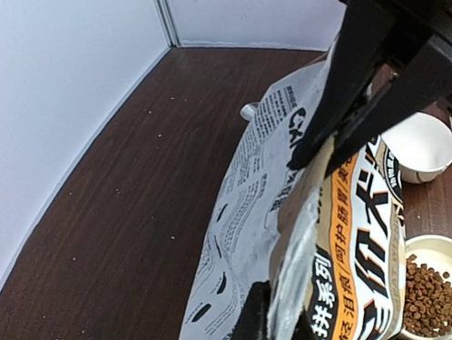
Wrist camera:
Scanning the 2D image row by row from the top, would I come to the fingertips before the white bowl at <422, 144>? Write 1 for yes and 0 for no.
0
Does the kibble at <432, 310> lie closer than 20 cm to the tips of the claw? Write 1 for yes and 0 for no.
0
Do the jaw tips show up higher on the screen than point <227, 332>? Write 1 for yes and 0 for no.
1
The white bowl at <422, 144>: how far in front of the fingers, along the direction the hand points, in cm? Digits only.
34.4
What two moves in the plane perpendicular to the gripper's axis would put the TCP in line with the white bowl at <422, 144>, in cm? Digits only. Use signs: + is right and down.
(23.9, 10.7)
